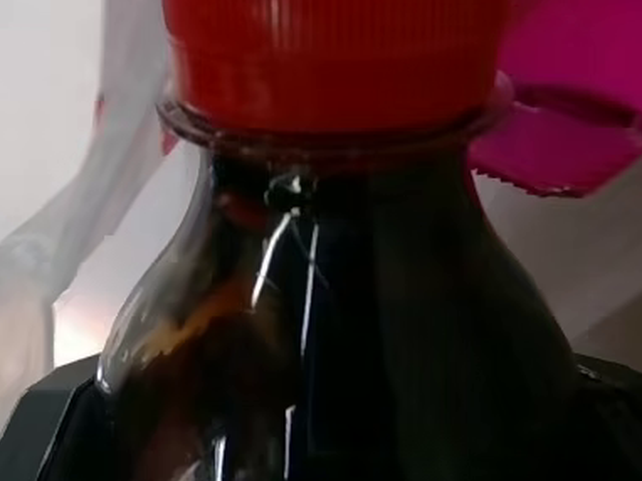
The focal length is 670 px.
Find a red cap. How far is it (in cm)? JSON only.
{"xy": [333, 4], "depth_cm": 5.4}
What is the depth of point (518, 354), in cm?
6.8
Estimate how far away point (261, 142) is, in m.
0.061
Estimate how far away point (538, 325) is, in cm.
7.1
